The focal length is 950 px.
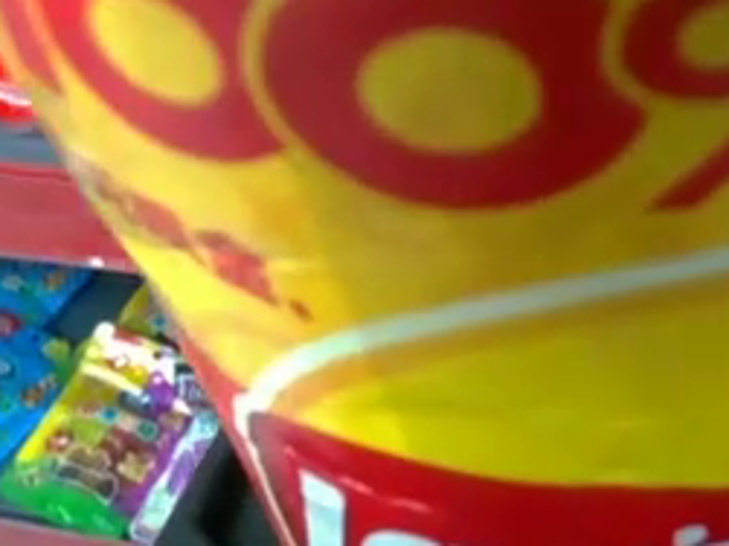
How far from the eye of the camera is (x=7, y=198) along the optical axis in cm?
37.4

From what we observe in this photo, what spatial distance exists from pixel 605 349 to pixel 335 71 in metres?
0.019

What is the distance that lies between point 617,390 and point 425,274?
1.2 centimetres

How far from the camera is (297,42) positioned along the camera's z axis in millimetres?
38

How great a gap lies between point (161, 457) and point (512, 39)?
0.728 metres

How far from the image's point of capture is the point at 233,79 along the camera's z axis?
0.040 meters

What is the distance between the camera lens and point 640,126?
3.7cm

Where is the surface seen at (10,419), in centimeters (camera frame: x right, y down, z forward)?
(-26.9, 11.4, 76.9)

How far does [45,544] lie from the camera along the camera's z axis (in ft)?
2.375

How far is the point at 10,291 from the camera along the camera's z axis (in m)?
0.851

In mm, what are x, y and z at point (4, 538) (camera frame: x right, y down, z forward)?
(-261, 197, 733)

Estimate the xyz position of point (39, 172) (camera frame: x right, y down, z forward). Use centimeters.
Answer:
(-11.6, -3.6, 36.4)

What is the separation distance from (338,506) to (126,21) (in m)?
0.032

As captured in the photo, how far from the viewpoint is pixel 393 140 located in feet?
0.130

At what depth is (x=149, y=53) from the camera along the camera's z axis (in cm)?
4.1

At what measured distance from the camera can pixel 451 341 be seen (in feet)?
0.152
